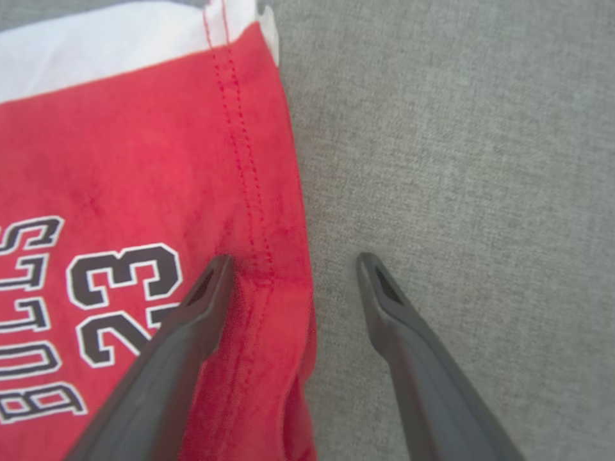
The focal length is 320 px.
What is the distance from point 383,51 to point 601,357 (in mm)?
113

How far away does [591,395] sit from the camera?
8.6 centimetres

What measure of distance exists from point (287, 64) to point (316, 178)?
0.038 metres

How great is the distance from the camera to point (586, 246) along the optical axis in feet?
0.295

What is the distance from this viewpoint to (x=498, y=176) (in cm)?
9.4

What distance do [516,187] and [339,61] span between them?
6.6cm

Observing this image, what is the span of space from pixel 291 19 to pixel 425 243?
8.2cm

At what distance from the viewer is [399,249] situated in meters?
0.093

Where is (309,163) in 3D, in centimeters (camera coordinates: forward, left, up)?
(9.9, -0.1, 2.1)

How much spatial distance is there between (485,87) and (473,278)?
2.28 inches

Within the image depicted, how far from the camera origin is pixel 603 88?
0.096m

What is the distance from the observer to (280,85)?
0.340 ft

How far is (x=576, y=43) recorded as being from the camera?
99mm

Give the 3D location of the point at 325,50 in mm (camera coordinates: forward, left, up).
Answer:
(102, -6, 56)

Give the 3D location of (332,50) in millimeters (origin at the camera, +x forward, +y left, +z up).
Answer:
(102, -8, 56)

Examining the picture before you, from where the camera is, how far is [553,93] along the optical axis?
97 mm

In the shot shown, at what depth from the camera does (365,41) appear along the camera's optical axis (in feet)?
0.334

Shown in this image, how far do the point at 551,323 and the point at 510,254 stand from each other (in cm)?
2.3
